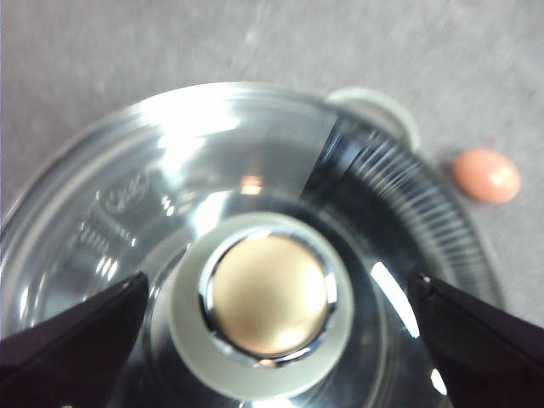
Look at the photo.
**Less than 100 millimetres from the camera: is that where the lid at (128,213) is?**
no

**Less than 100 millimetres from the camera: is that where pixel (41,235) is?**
no

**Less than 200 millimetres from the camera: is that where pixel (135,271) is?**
no

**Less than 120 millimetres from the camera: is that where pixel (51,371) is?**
yes

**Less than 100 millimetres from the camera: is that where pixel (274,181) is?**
no

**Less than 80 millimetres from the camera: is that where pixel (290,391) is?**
no

